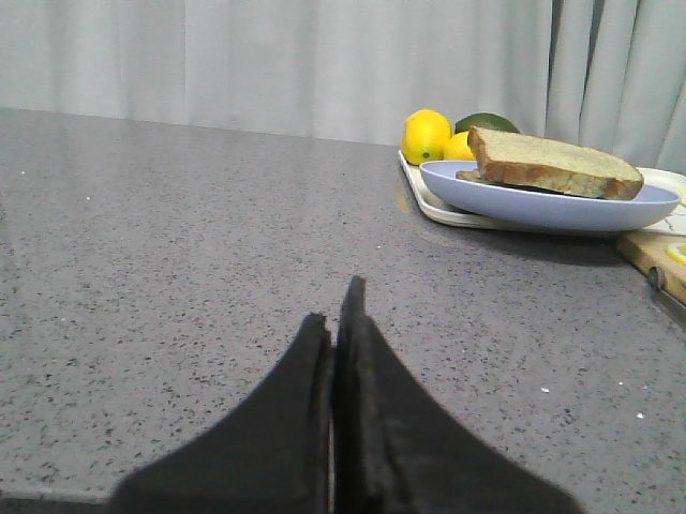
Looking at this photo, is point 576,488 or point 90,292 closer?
point 576,488

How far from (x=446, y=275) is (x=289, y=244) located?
0.12 m

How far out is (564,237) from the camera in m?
0.47

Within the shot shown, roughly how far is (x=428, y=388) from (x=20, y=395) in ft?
0.59

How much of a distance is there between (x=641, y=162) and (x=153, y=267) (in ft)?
2.35

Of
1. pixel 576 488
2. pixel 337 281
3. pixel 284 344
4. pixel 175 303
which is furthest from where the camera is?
pixel 337 281

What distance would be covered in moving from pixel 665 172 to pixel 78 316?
722 mm

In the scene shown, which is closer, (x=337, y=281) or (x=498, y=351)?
(x=498, y=351)

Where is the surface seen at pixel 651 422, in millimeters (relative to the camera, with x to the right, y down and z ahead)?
(142, 88, 245)

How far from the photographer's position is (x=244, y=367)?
10.02 inches

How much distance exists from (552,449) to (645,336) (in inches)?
5.28

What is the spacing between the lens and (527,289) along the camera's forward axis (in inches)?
14.21

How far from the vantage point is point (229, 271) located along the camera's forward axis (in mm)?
347

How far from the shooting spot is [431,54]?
2.399ft

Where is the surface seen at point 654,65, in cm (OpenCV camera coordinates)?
(42.4, -22.9, 72.4)

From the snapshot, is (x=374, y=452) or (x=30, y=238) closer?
(x=374, y=452)

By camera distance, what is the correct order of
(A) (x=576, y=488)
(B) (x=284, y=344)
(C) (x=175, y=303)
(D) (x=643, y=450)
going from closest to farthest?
(A) (x=576, y=488)
(D) (x=643, y=450)
(B) (x=284, y=344)
(C) (x=175, y=303)

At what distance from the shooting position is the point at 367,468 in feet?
0.23

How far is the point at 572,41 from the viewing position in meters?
0.72

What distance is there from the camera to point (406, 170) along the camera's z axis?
592mm

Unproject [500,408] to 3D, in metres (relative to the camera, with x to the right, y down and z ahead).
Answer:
(0.072, 0.081, 0.244)

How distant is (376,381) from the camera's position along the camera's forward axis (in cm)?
8.8

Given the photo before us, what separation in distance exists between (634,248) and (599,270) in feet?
0.13
